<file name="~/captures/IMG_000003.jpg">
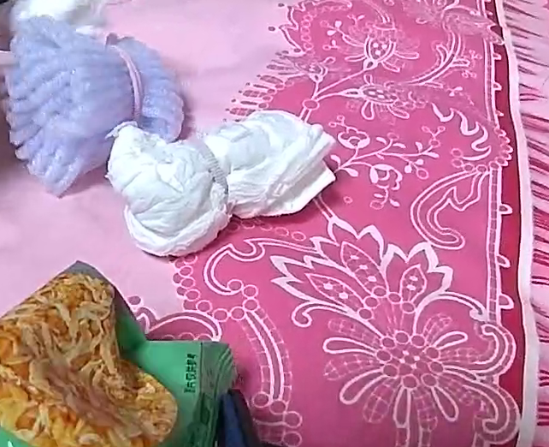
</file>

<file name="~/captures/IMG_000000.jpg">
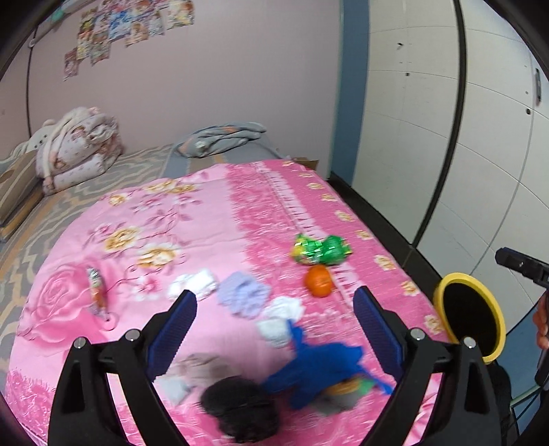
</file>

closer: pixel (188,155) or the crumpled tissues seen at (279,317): the crumpled tissues seen at (279,317)
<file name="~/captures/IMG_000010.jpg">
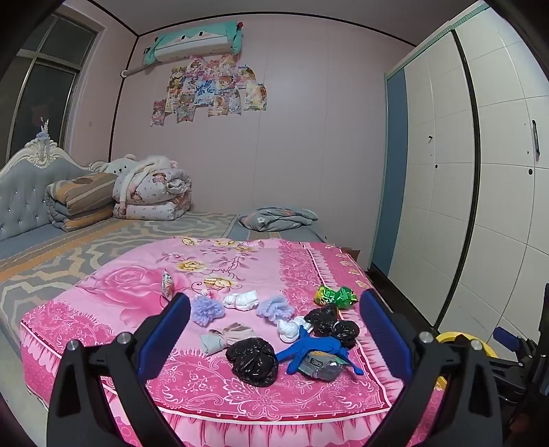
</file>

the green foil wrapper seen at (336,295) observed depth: 48.4 cm
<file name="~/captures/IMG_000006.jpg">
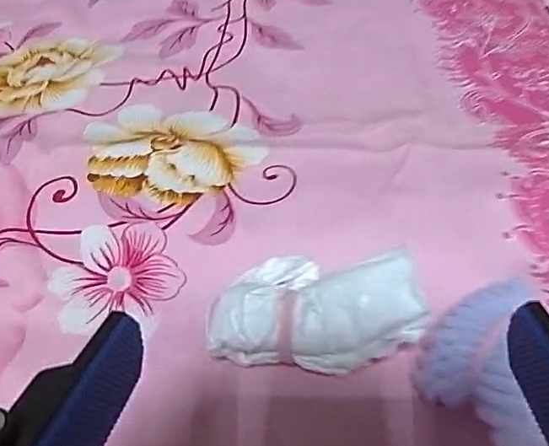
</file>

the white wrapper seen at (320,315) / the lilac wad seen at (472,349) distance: 5.7 cm
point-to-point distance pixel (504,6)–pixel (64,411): 45.9 cm
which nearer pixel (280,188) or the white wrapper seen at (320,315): the white wrapper seen at (320,315)
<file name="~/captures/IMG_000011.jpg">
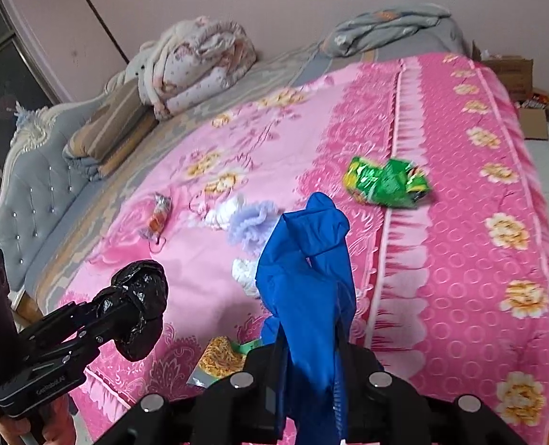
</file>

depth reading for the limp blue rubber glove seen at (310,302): 10.8 cm
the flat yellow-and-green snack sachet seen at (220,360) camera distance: 21.1 cm
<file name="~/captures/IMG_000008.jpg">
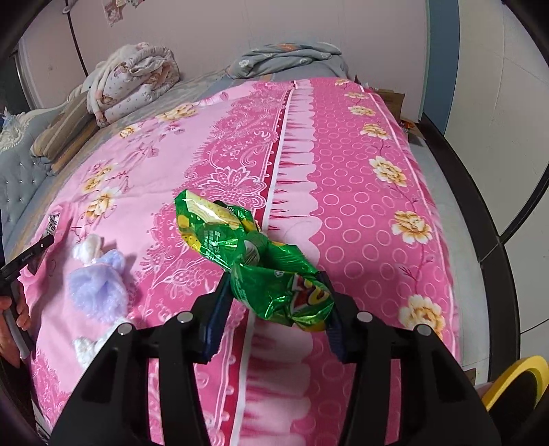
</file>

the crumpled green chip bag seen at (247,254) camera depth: 10.4 cm
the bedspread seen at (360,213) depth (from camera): 18.4 cm
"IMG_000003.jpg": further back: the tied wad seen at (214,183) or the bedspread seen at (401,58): the bedspread
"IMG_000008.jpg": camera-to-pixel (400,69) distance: 93.5 cm
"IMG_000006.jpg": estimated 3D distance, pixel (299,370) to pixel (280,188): 9.5 cm
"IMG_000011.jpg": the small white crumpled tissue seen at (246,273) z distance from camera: 29.9 cm
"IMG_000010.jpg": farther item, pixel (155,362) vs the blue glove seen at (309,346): the blue glove seen at (309,346)
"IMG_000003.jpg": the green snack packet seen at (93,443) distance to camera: 7.3 cm
